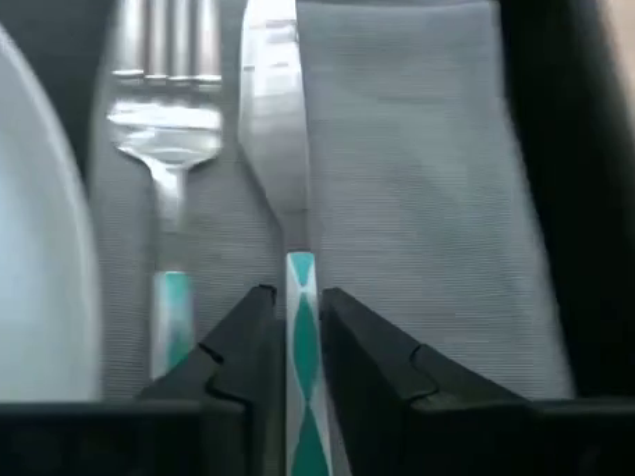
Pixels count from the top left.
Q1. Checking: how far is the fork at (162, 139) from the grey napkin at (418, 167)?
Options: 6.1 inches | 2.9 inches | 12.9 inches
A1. 2.9 inches

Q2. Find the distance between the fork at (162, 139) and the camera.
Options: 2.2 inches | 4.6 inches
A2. 4.6 inches

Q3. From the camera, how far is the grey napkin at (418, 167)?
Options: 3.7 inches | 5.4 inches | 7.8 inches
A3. 5.4 inches

